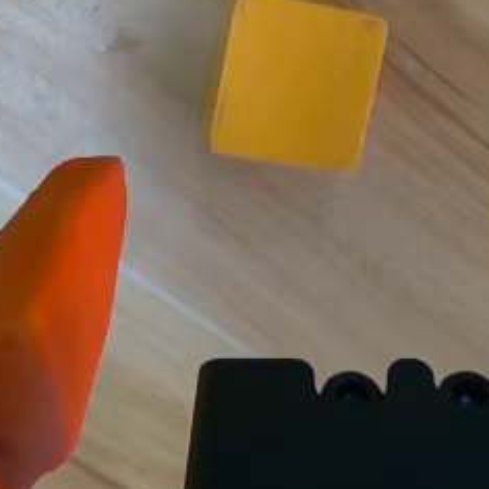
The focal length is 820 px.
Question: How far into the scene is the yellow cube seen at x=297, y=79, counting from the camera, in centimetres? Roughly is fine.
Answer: about 20cm

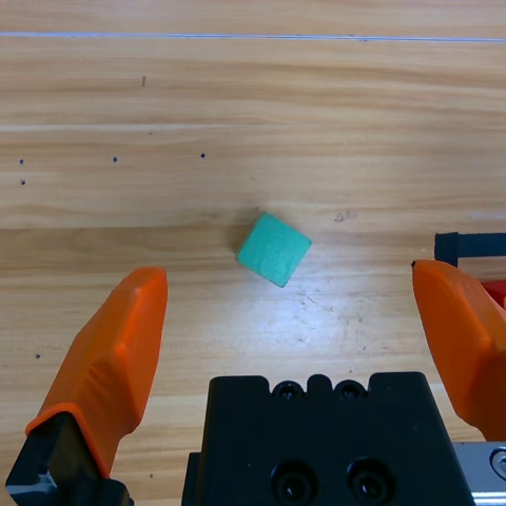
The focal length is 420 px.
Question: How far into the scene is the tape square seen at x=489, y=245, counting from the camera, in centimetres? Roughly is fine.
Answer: about 35cm

